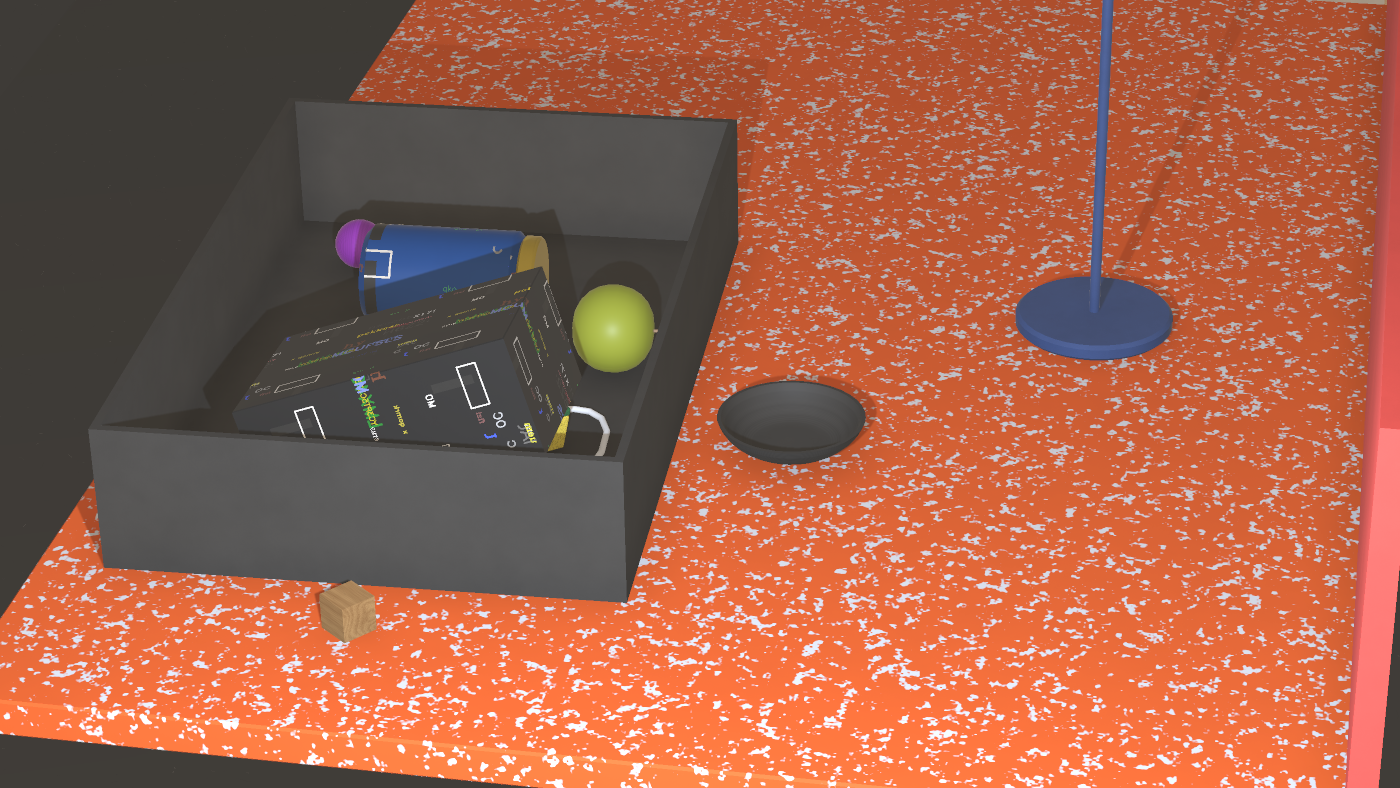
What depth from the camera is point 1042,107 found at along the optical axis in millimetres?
3373

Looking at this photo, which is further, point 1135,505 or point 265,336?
point 265,336

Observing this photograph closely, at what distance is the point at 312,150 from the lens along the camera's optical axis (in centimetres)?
313.8

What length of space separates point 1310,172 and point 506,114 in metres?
0.745

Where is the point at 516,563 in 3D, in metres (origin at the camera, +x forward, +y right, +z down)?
(2.607, -0.135, 0.125)

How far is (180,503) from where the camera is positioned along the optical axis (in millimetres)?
2625

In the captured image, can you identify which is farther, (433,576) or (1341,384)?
(1341,384)

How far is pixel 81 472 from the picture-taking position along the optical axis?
14.164ft

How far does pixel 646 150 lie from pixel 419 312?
1.413 ft

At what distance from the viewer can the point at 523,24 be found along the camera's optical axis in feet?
11.707

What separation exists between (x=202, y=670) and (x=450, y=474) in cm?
22.8

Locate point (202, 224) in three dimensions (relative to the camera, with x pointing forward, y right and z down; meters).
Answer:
(4.916, -0.693, -0.236)

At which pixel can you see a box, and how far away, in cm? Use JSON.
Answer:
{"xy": [426, 373], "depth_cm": 260.1}

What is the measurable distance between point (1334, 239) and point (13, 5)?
3.038 meters

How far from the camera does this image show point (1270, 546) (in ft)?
8.747

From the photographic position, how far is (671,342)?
9.046ft

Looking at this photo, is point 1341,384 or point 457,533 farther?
point 1341,384

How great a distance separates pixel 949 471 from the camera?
2771mm
